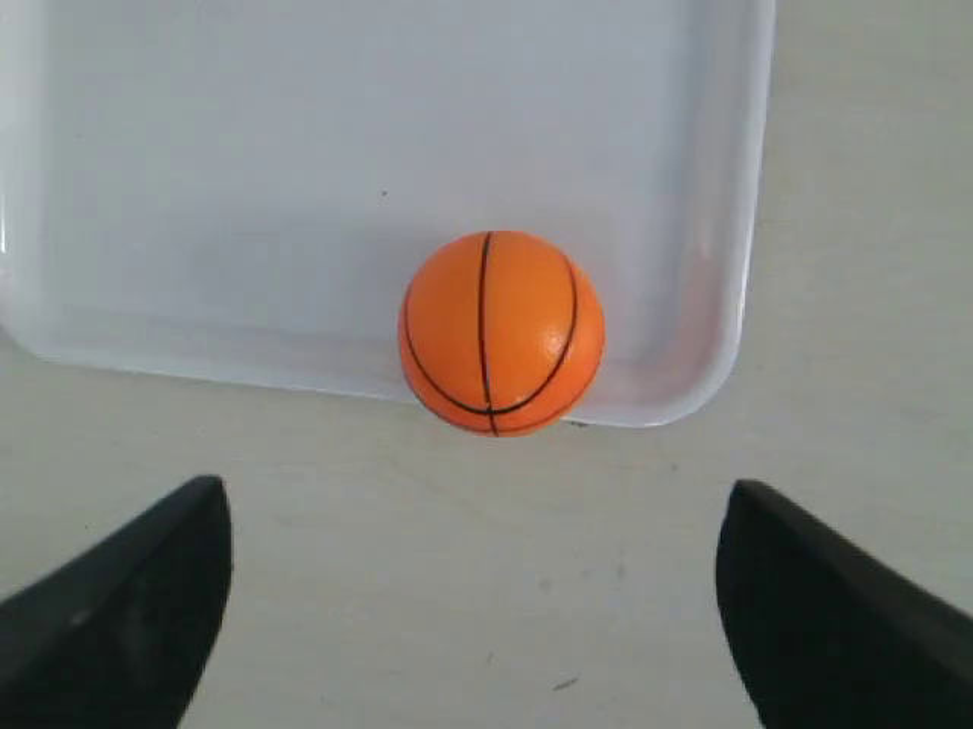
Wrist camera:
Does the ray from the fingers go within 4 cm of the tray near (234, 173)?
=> No.
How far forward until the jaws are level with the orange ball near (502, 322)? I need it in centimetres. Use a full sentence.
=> The along-axis distance from the fingertips to the orange ball near (502, 322) works out to 8.0 cm.
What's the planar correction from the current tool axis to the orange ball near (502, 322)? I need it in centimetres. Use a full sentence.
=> The planar move that aligns the end effector with the orange ball near (502, 322) is 0.6 cm to the right and 0.7 cm up.
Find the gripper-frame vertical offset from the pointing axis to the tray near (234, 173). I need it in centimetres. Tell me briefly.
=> Go 3.2 cm up.
